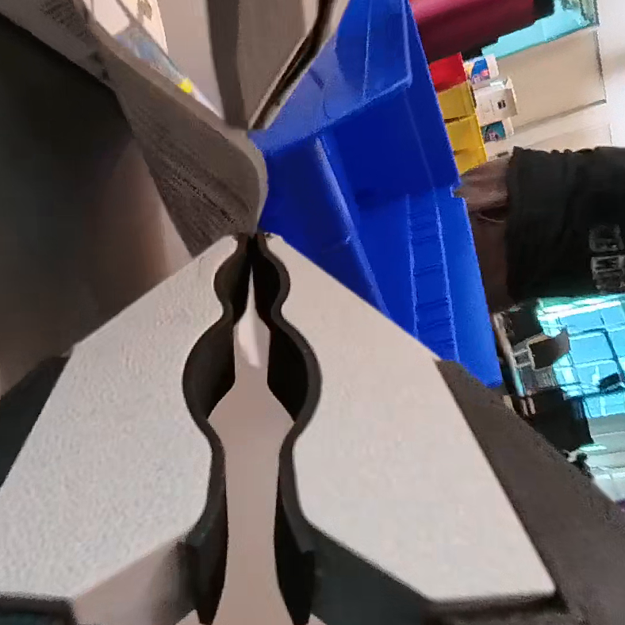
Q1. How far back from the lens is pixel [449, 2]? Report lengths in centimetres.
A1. 59.2 centimetres.

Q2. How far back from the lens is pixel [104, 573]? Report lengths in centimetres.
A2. 6.4 centimetres.

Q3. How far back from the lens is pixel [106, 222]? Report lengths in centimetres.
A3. 21.6 centimetres.

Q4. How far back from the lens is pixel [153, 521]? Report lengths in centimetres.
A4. 7.0 centimetres.

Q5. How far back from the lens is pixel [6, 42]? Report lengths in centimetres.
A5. 18.5 centimetres.

